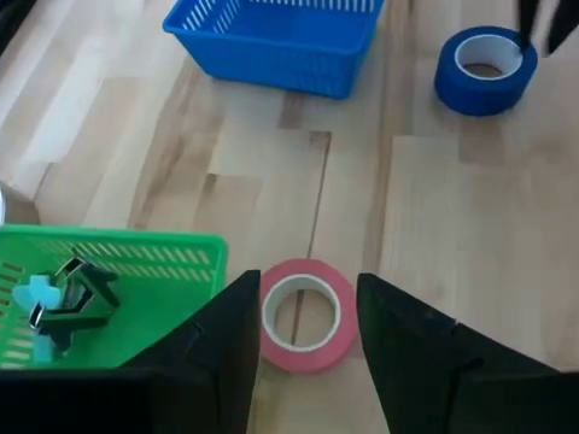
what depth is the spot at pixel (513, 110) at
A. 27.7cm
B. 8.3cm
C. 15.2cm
A
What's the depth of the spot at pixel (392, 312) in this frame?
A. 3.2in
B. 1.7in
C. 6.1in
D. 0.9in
A
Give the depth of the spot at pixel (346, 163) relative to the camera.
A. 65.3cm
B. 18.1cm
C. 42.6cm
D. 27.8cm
D
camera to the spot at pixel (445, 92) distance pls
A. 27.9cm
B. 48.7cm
A
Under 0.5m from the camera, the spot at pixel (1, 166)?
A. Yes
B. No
A
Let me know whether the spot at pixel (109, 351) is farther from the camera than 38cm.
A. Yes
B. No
B
